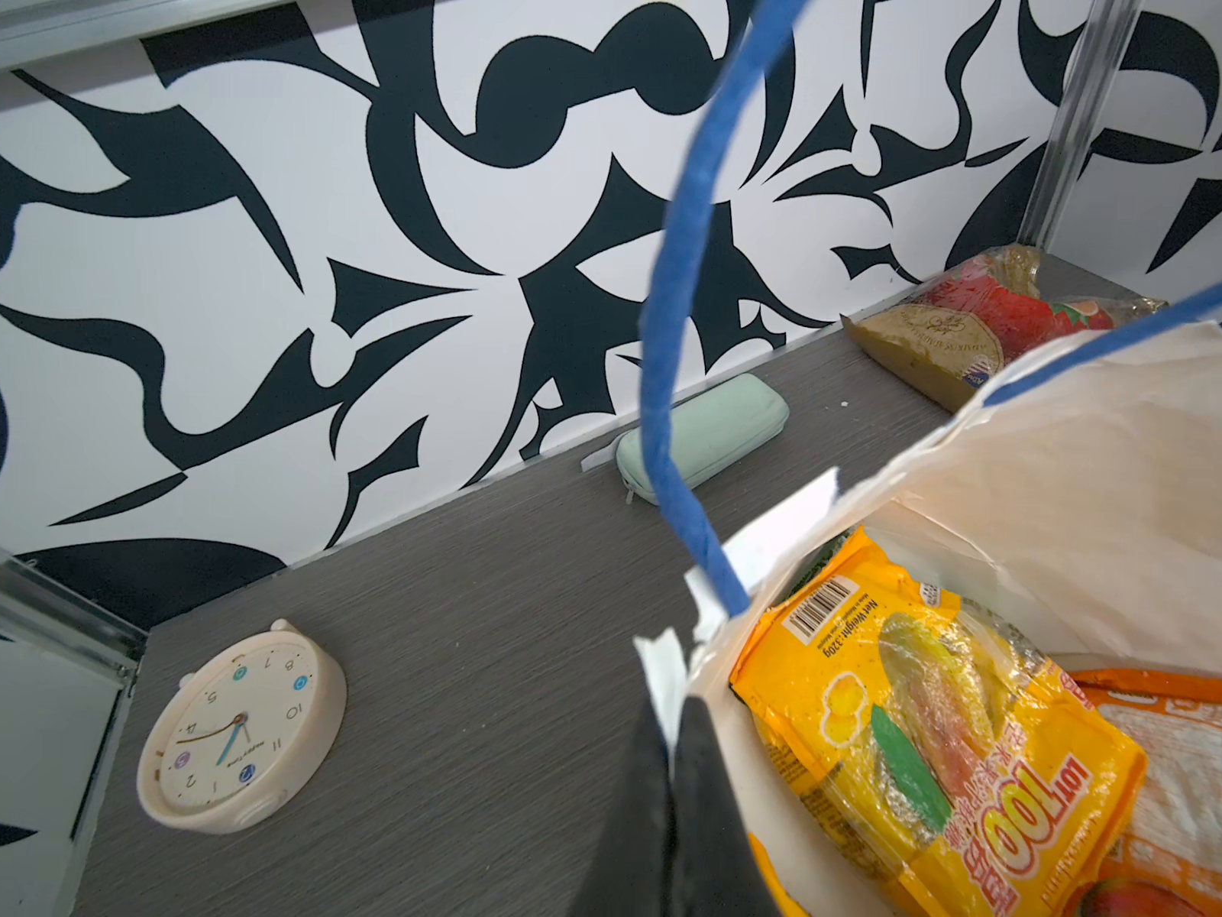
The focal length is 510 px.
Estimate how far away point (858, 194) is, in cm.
59.8
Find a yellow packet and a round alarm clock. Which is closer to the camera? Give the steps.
Yellow packet: at (957, 750), depth ≈ 27.1 cm
Round alarm clock: at (244, 730), depth ≈ 38.0 cm
Compare the depths: 27.1 < 38.0
Closer to the camera: yellow packet
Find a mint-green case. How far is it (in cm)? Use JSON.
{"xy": [733, 415], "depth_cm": 51.1}
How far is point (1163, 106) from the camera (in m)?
0.579
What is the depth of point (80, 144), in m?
0.320
